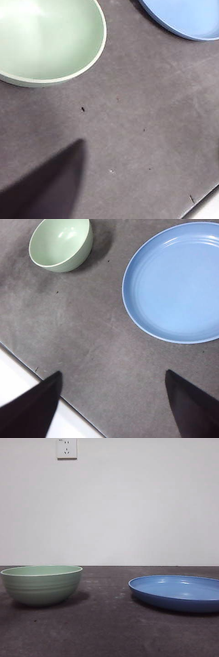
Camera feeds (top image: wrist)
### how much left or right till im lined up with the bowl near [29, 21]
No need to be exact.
Left: 5 in

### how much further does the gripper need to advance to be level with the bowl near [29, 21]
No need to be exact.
9 in

